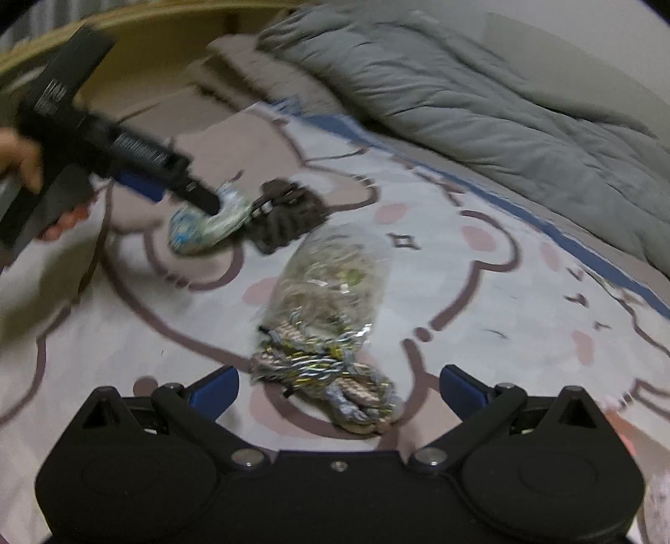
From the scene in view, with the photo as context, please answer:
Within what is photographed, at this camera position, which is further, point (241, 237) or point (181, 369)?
point (241, 237)

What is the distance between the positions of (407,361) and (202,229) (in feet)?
0.69

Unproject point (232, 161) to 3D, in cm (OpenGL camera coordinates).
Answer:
(-16.4, 19.4, -42.0)

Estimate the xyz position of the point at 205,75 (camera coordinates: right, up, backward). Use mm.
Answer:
(-373, 590, -642)

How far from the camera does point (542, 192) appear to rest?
0.47 m

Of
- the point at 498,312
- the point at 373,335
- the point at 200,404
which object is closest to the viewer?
the point at 200,404

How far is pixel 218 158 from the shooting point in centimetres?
42.0

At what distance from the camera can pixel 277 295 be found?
21.0 centimetres

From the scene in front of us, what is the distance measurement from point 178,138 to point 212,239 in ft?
0.97

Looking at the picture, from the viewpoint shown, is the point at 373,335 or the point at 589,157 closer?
the point at 373,335

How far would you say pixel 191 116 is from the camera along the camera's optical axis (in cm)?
57.7

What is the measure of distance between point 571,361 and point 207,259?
358mm

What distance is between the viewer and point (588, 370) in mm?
220

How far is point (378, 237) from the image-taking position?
0.32 metres

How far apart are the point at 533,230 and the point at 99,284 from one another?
0.50 metres

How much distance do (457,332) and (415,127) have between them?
47.0 centimetres

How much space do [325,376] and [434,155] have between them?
526 millimetres

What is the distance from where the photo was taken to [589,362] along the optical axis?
22.7 cm

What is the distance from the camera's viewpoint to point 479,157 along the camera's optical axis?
1.666 ft

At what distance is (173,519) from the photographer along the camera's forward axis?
34mm

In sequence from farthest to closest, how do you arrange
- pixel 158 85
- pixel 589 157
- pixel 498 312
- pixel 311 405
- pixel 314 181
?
1. pixel 158 85
2. pixel 589 157
3. pixel 314 181
4. pixel 498 312
5. pixel 311 405

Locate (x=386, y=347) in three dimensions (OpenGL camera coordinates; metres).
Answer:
(0.033, -0.042, -0.227)

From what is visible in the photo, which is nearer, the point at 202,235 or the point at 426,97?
the point at 202,235
